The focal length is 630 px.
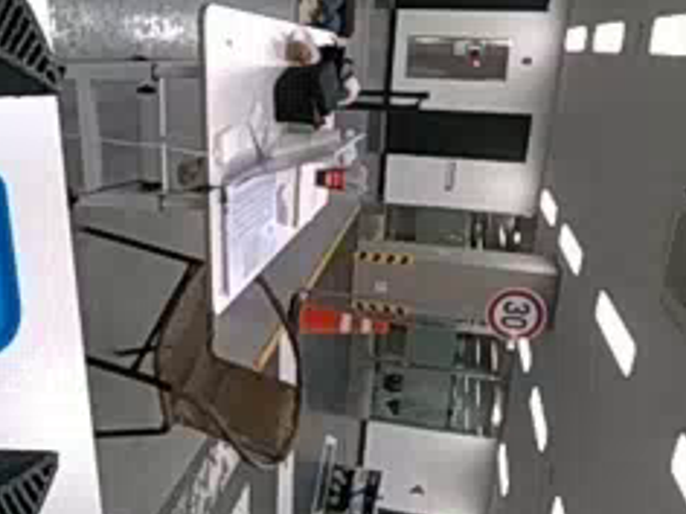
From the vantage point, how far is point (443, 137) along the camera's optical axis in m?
9.825

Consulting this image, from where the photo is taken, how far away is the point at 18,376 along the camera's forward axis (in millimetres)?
565

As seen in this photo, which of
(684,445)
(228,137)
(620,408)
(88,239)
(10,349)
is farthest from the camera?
(620,408)

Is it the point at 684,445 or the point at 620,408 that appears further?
the point at 620,408

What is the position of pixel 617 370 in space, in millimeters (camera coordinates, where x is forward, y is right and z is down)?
(5332, 2234, 935)

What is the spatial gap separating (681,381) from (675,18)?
2722mm

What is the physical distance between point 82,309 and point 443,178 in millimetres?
8490

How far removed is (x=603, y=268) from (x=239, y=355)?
3.727m

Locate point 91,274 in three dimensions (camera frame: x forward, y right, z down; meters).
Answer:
(2.089, -0.864, 0.060)

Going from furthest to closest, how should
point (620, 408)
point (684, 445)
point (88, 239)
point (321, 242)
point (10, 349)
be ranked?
point (321, 242) > point (620, 408) > point (684, 445) > point (88, 239) > point (10, 349)

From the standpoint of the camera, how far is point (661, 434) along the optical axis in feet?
14.140

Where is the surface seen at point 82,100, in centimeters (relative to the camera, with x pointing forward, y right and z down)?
(128.2, -54.7, -33.0)

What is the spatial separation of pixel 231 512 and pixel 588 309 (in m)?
4.164

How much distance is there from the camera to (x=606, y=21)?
7.098m

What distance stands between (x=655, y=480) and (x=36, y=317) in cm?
465.3

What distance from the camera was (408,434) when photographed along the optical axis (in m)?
9.981

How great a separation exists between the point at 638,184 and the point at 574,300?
1.929m

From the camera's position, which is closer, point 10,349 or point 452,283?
point 10,349

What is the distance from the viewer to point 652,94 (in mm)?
5352

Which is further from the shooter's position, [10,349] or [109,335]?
[109,335]

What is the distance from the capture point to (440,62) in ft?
30.663

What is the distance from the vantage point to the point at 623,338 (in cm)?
528.9

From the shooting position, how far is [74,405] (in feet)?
2.178
